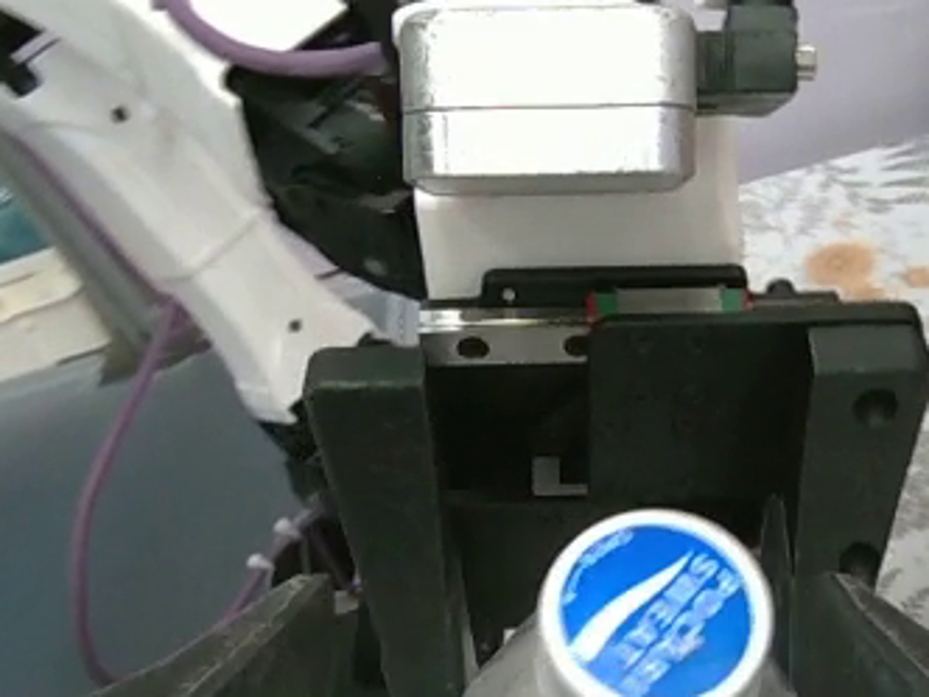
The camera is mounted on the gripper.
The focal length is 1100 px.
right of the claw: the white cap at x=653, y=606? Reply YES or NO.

YES

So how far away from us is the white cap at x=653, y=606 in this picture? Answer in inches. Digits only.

5.4

